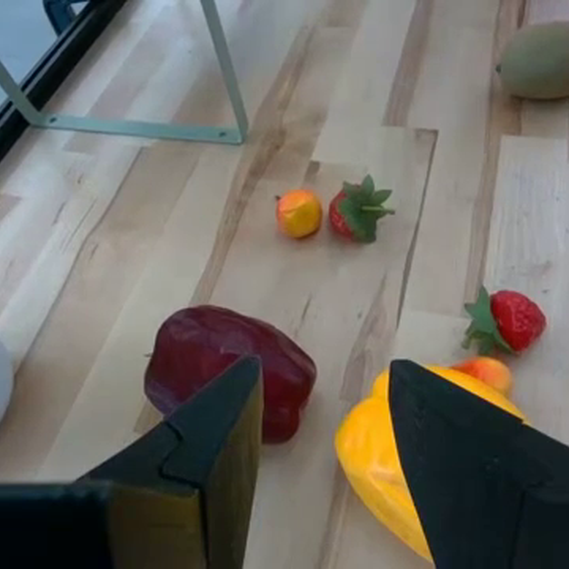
With respect to the fingers, the pepper at 206,334 is located on the left.
The axial distance from the jaws to the small orange fruit at 297,214 is 22.7 centimeters.
